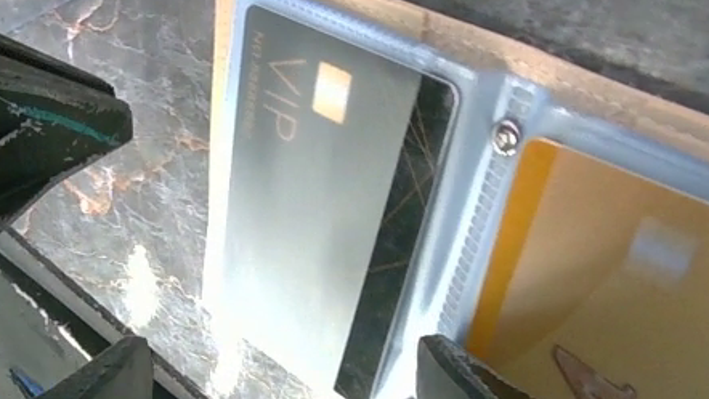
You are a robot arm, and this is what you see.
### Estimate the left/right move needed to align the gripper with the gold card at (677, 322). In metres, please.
right 0.06m

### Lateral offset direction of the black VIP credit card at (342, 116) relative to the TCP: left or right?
right

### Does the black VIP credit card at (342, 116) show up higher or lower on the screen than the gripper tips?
higher

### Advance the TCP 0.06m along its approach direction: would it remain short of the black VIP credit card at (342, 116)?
no

